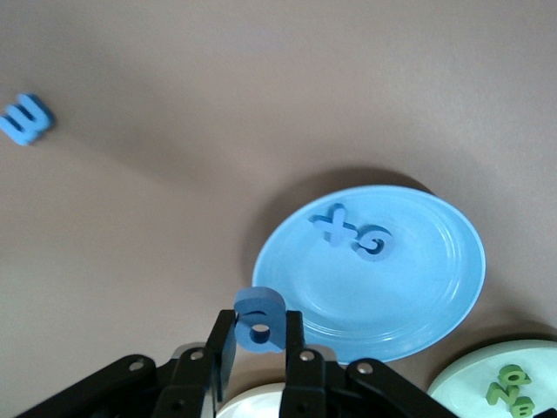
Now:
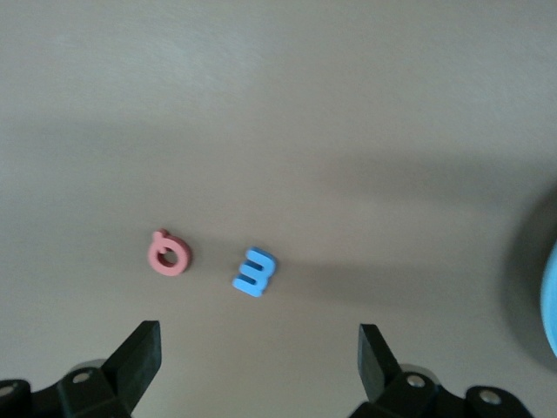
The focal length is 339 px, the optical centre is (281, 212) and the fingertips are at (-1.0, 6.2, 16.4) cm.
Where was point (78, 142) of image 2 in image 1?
out of view
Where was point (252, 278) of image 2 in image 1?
[20, 124]
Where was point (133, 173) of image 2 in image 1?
out of view
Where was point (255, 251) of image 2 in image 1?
[30, 98]
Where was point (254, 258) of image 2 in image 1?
[27, 105]
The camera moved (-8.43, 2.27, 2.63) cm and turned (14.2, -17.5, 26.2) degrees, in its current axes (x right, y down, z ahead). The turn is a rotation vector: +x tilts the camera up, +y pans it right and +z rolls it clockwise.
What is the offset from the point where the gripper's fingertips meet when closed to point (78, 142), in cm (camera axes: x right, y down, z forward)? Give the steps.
Match in image 1: out of view, so can't triangulate
Estimated depth ≈ 25.9 cm
Right of the camera ≈ -15.7 cm
Down from the camera ≈ -5.4 cm
From the fingertips = (right, down, depth) - fingertips = (-15.7, -5.4, 25.9) - (-1.0, 6.2, 16.4) = (-14.7, -11.6, 9.5) cm
Between the fingers? no
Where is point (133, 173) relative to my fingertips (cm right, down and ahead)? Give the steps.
Match in image 1: out of view, so can't triangulate
Estimated depth ≈ 26.1 cm
Right of the camera = (x - centre x) · depth / focal length = (133 - 281) · 26.1 / 339 = -11.4 cm
Down from the camera = (y - centre y) · depth / focal length = (173 - 212) · 26.1 / 339 = -3.0 cm
From the fingertips = (right, down, depth) - fingertips = (-11.4, -3.0, 26.1) - (-1.0, 6.2, 16.4) = (-10.4, -9.2, 9.7) cm
Between the fingers? no
